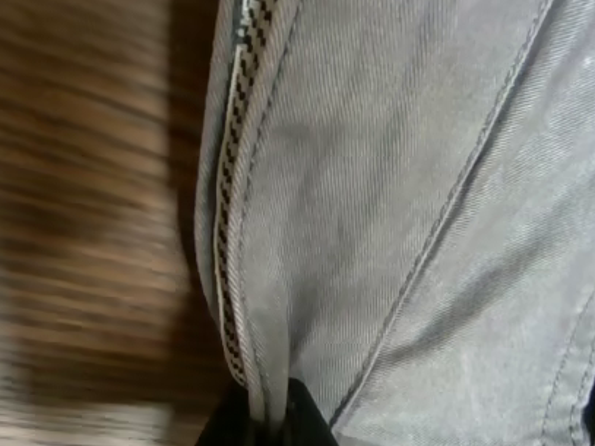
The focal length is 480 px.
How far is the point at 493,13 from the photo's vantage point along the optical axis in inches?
3.55

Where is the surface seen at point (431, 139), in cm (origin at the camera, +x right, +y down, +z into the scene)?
(2.6, -1.6, 9.4)

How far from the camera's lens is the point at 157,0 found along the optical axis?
2.96 inches

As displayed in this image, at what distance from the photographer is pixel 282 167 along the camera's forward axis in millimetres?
87

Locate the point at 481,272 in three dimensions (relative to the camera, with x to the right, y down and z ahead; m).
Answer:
(0.041, 0.011, 0.108)

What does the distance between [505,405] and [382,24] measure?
9.8 cm

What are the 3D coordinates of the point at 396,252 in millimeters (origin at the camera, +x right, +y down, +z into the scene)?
(20, 6, 99)

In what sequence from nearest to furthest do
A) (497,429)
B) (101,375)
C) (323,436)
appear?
(323,436), (101,375), (497,429)

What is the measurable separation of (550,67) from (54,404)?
0.385ft

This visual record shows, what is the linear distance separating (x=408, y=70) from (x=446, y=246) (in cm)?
3.7

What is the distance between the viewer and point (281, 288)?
93 mm

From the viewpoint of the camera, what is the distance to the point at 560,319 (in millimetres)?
120

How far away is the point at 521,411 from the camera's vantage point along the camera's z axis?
4.92 inches

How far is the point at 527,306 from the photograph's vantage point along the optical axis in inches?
4.56

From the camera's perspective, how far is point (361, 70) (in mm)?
86

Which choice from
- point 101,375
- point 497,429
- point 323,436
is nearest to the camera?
point 323,436

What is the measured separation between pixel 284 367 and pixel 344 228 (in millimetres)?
30

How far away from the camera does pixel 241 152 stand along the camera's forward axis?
0.082 meters

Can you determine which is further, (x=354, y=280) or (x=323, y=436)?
(x=354, y=280)

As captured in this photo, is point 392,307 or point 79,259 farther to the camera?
point 392,307

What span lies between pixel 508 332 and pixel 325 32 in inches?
3.23

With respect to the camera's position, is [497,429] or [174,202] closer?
[174,202]

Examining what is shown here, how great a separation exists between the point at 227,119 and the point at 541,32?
0.208ft
